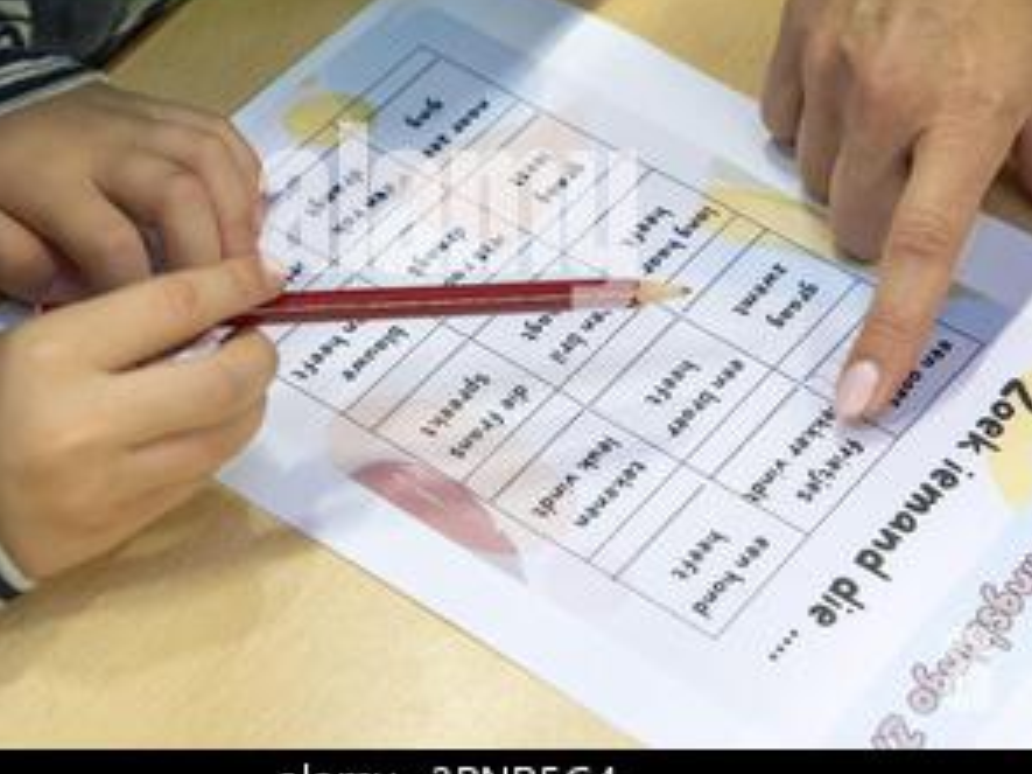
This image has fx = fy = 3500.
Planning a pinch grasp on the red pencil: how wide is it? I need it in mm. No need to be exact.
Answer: 8 millimeters
